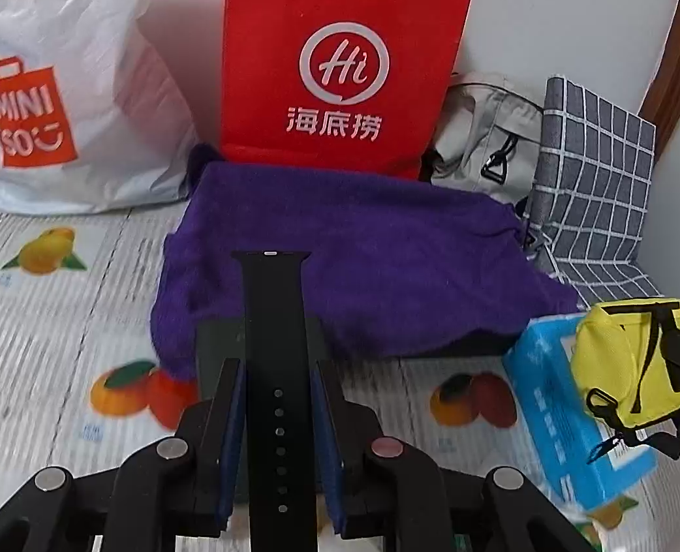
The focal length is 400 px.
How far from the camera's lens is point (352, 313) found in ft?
1.054

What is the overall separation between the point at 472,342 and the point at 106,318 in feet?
0.947

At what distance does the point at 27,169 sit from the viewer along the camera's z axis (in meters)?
0.263

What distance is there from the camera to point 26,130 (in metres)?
0.237

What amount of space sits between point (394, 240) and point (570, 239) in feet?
0.780

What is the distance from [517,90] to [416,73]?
5.19 inches

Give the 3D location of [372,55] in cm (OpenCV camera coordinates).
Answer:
(3.7, -20.6, 33.7)

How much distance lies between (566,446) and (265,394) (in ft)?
0.821

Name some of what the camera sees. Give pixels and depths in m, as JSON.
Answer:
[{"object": "red paper bag", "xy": [335, 57], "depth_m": 0.333}, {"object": "white Miniso bag", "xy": [54, 76], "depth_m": 0.212}, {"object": "black watch strap", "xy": [276, 337], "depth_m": 0.126}, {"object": "purple towel", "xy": [349, 259], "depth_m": 0.373}]

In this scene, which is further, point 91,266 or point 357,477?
point 91,266

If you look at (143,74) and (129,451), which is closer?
(129,451)

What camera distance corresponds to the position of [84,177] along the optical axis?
0.954ft

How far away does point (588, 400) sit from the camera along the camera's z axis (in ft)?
0.579

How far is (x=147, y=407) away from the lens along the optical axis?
0.234 metres

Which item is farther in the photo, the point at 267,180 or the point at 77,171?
the point at 267,180

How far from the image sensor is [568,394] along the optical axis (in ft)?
0.828

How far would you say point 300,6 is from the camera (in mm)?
292

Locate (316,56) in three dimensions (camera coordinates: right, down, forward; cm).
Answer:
(-1.5, -20.2, 33.0)
